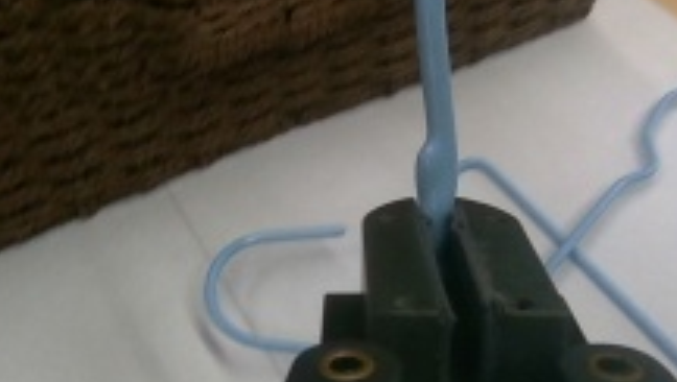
distance camera the point at (634,330)
Looks like 25.6 centimeters.
Please compute the straight-line distance between the point at (252,311) and the point at (252,17).
Looks like 11.2 centimeters.
Say the depth of the point at (252,17).
The point at (252,17) sits about 26.0 centimeters away.
Compute the norm of the vector from the point at (142,308) to the point at (86,227).
My estimate is 4.9 centimeters.
Between the point at (590,7) and the point at (634,330), how far is it?
It's about 19.3 centimeters.
Is the point at (590,7) more remote from the camera than the point at (86,227)? Yes or no?
yes
